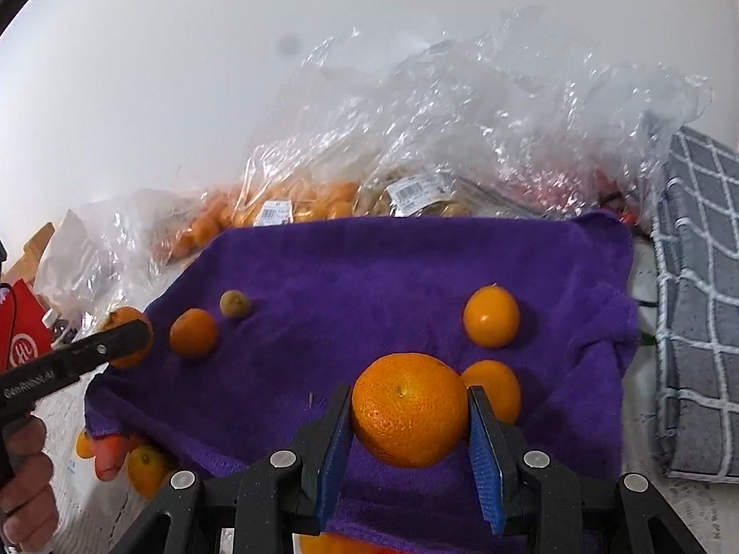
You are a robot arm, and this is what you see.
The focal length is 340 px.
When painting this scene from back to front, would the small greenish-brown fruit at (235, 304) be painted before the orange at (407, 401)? yes
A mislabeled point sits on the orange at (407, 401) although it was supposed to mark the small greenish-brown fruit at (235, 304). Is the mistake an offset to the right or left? right
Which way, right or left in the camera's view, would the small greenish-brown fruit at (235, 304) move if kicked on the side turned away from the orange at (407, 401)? right
